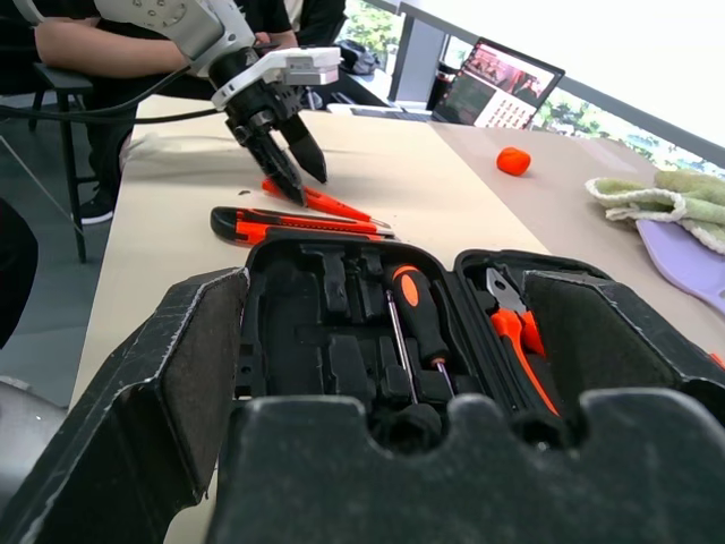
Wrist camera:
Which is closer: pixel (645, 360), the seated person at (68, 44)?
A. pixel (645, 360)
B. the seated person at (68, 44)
A
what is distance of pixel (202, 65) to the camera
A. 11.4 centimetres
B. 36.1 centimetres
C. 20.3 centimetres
B
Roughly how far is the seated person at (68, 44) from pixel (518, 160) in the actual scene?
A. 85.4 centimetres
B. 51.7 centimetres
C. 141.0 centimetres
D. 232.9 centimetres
A
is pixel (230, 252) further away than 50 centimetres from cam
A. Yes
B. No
B
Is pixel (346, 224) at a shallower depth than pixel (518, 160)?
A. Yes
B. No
A
